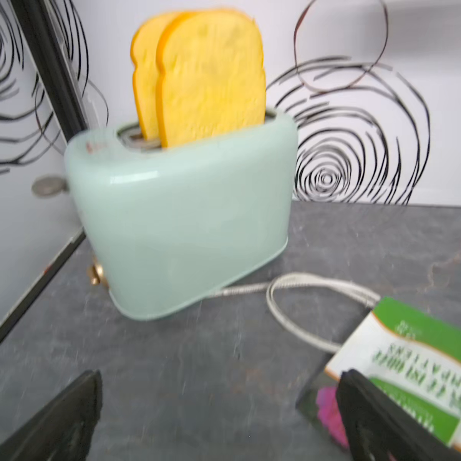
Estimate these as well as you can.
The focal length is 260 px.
The separation between the fingertips and the leafy packet located at (452, 378) measures 216 millimeters.
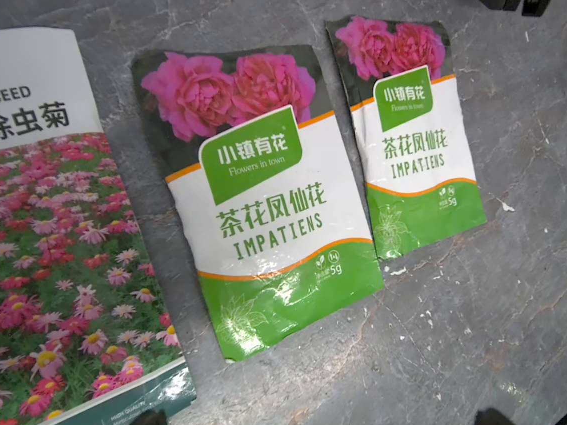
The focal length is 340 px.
The separation between the fingertips and the pink-field packet located at (12, 346) measures 130 millimeters.
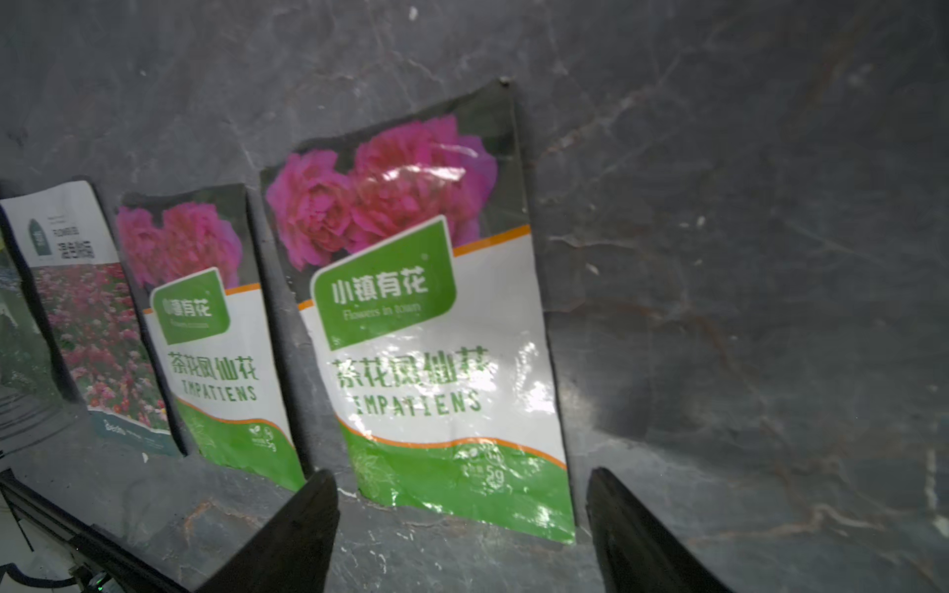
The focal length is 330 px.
The separation between the fingertips and the marigold packet located at (104, 342) measures 278 millimeters.
